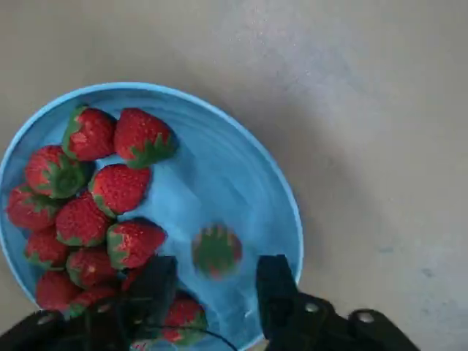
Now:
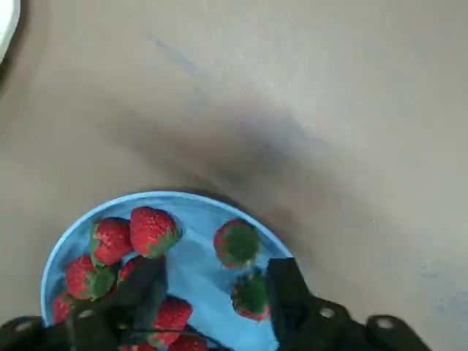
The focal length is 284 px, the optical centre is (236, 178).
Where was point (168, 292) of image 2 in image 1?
[140, 216]
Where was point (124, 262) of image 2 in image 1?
[101, 165]
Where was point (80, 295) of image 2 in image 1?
[37, 188]
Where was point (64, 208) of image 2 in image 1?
[43, 87]
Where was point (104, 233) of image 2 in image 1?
[82, 121]
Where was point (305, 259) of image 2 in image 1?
[302, 221]
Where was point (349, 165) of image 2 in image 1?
[386, 125]
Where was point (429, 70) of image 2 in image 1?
out of view
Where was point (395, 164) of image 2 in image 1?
[438, 139]
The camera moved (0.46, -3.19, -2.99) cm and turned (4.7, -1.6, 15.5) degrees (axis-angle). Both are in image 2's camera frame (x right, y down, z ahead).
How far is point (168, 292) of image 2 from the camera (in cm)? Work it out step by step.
Match in image 1: (140, 216)
Lens distortion: small
Corrected for the turn = (140, 216) rotated by (-4.7, 1.6, -15.5) degrees = (164, 263)
Parallax in y = 263 - 292 = -29 px
Pixels from centre = 263 - 178 = 85 px
Depth = (focal length * move down - pixels from centre * move ahead) / parallax = (284 * (-3.19) - 85 * (-2.99)) / (-29) = (-905.96 - (-254.15)) / (-29) = -651.81 / (-29) = 22.5 cm
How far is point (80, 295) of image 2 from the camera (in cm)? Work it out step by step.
Match in image 1: (37, 188)
Lens distortion: small
Corrected for the turn = (37, 188) rotated by (-4.7, 1.6, -15.5) degrees = (59, 262)
Parallax in y = 262 - 295 = -33 px
Pixels from centre = 262 - 178 = 84 px
Depth = (focal length * move down - pixels from centre * move ahead) / parallax = (284 * (-3.19) - 84 * (-2.99)) / (-33) = (-905.96 - (-251.16)) / (-33) = -654.8 / (-33) = 19.8 cm
